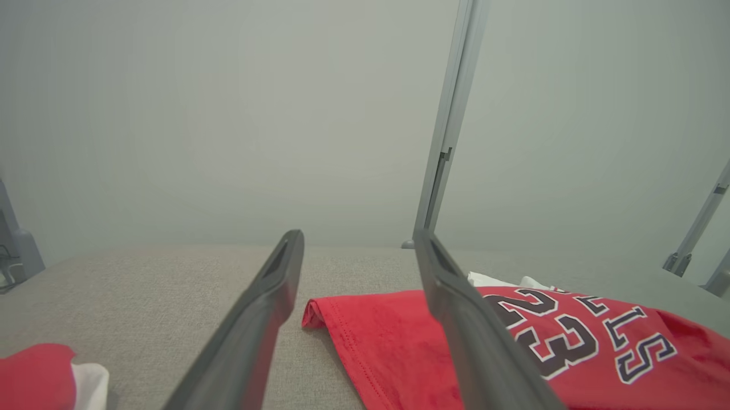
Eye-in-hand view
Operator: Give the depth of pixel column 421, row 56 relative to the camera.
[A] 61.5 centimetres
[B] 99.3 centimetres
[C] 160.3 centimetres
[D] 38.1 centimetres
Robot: A
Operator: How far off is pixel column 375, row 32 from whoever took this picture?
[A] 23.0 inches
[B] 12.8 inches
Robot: A
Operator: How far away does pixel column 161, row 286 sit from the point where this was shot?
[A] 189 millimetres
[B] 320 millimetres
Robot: B
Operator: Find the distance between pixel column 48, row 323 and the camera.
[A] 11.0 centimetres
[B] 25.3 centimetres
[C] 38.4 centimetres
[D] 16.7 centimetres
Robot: B
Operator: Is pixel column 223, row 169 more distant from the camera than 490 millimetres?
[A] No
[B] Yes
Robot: B
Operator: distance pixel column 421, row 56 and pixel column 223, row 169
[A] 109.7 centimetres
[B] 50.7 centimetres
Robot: B
